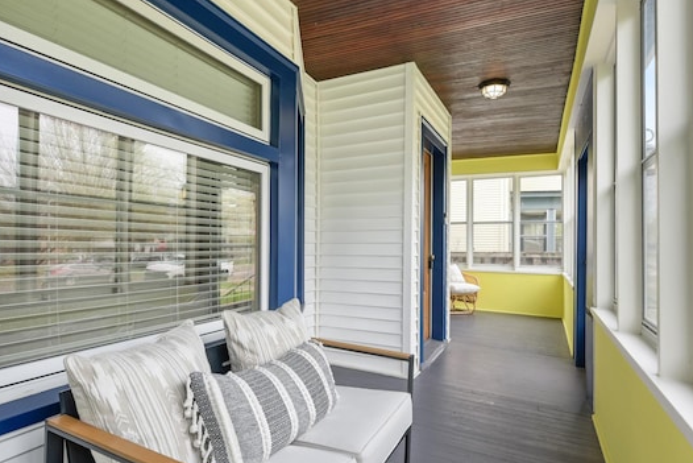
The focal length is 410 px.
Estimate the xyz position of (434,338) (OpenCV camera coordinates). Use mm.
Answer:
(1114, 1378, 5228)

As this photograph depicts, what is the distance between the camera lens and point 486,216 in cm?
794

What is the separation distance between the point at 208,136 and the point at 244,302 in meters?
1.06

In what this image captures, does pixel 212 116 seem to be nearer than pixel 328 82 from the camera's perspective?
Yes

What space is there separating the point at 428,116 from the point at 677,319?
3238 mm

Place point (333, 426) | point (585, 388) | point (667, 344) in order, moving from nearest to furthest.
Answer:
point (667, 344)
point (333, 426)
point (585, 388)

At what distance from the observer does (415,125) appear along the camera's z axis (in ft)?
12.6

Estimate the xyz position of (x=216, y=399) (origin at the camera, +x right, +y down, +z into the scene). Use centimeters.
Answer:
(-44, 57, 134)

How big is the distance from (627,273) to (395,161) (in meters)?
2.09

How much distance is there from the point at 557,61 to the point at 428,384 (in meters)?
3.11

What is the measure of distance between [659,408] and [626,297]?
990mm

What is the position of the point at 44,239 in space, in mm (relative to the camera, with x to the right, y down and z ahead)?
(-1096, 29, 1413)

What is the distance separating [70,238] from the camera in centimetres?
150

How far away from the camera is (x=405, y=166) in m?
3.81

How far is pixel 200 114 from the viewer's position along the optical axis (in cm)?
210

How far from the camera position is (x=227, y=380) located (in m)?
1.44

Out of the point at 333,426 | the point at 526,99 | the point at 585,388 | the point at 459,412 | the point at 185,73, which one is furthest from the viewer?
the point at 526,99

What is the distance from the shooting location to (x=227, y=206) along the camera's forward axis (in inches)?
94.5

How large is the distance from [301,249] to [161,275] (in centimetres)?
183

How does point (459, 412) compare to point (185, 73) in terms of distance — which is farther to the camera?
point (459, 412)

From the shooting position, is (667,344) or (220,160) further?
(220,160)

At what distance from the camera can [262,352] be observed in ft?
5.92

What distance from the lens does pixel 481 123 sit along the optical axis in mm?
5612
